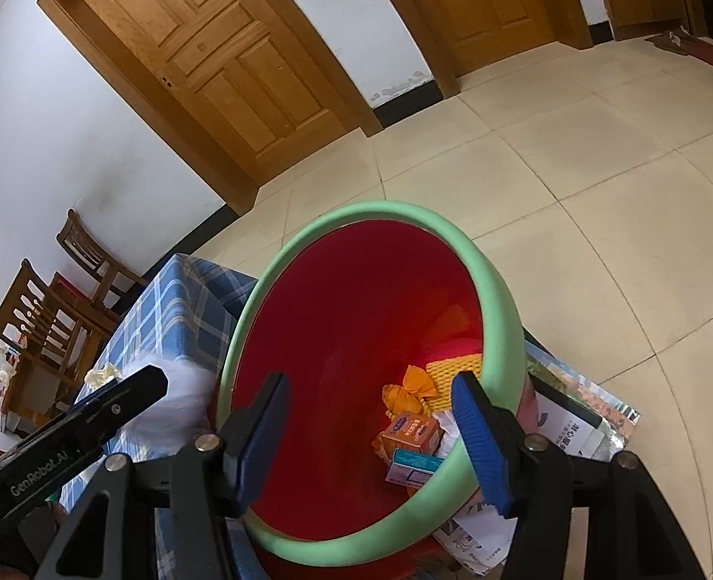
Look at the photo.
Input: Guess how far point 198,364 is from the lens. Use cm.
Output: 26.7 centimeters
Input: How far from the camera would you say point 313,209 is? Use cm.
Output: 147.8 centimeters
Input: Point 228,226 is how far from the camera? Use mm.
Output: 1965 millimeters
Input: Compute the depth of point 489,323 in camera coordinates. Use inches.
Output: 5.7 inches
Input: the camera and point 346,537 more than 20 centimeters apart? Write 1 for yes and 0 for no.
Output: 0
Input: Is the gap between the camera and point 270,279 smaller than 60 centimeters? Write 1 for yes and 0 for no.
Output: 1
